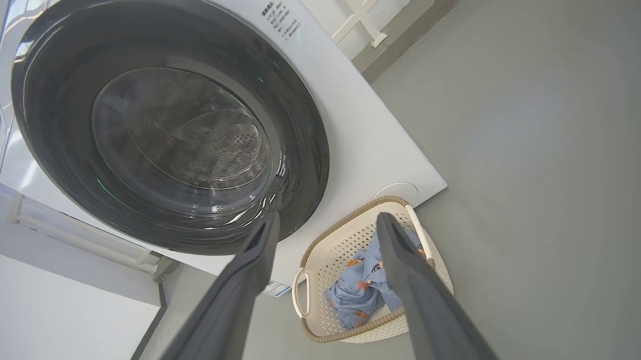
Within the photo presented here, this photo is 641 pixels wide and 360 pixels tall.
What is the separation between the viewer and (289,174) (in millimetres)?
423

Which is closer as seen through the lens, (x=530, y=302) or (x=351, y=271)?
(x=530, y=302)

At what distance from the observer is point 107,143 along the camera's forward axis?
0.403m

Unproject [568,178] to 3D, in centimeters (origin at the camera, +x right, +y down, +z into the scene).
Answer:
(41.2, -0.2, 39.5)

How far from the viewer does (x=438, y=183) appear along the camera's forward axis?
1.693 ft

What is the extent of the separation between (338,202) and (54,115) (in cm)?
47.2

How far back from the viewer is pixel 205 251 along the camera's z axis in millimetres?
522

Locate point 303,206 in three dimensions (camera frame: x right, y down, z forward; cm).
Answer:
(-3.0, 5.0, 45.8)

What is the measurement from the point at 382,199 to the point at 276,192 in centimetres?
20.6

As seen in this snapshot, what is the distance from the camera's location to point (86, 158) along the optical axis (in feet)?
1.293

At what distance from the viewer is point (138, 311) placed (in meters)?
1.247

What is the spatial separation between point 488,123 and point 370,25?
738 mm

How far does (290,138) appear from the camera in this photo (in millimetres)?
383

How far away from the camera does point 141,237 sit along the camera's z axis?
0.474 m

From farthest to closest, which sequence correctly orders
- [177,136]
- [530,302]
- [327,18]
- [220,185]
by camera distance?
1. [327,18]
2. [220,185]
3. [177,136]
4. [530,302]

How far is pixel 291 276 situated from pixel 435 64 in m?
0.830

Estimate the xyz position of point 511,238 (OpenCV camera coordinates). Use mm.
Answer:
(321, 100, 408)

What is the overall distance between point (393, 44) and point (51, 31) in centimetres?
104.4

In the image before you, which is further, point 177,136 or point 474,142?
point 474,142

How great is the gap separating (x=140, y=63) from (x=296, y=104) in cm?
21.3

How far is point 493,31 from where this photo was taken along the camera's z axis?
726 millimetres

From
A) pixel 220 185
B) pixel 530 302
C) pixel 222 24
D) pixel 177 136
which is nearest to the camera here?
pixel 222 24

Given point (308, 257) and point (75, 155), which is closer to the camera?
point (75, 155)
